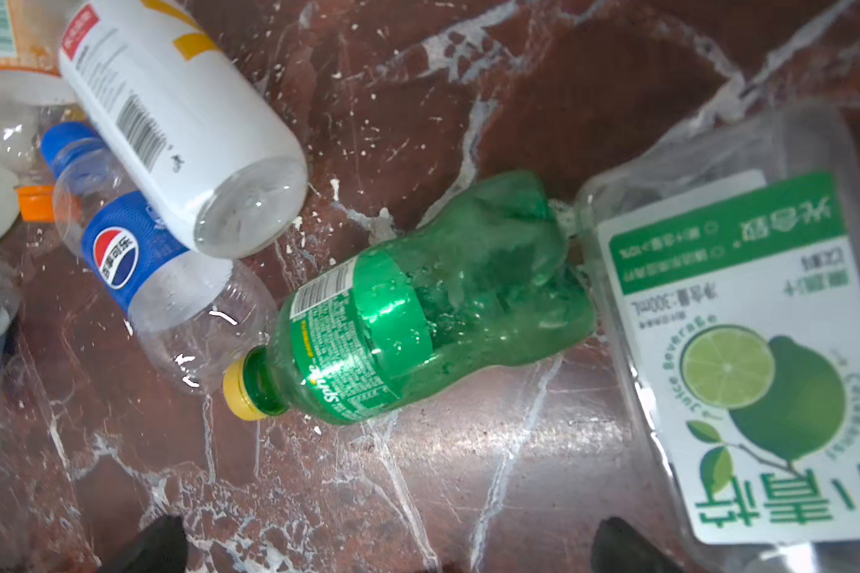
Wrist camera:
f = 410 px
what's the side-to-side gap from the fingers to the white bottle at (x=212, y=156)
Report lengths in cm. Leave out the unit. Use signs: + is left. +6.6
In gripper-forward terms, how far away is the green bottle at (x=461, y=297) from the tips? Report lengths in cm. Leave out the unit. 5.6
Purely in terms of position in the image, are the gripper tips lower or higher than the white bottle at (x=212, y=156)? lower
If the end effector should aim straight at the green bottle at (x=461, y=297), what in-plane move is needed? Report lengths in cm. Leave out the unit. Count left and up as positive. [-2.4, +2.9]
